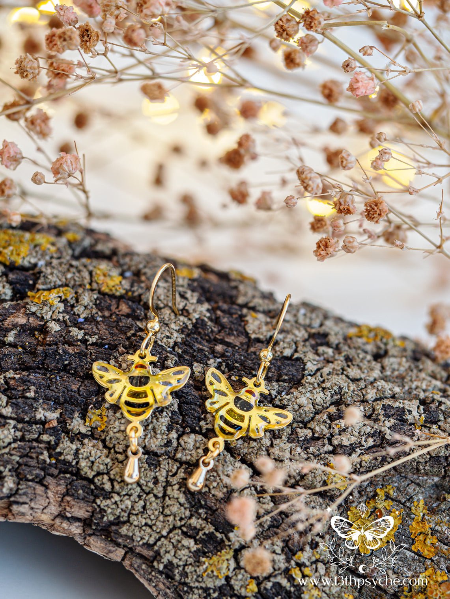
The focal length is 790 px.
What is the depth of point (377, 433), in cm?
15.3
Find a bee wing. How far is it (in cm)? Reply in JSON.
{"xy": [109, 380], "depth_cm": 15.1}
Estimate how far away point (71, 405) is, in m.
0.15
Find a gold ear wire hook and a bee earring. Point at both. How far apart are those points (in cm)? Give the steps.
Gold ear wire hook: at (153, 310), depth ~ 16.3 cm
Bee earring: at (141, 382), depth ~ 15.2 cm
Offset across the image ~ 1.4 cm
Depth offset = 16.3 - 15.2 = 1.1 cm
Distance = sqrt(offset across the image**2 + depth offset**2) = sqrt(1.4**2 + 1.1**2) = 1.8 cm
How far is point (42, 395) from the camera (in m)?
0.15
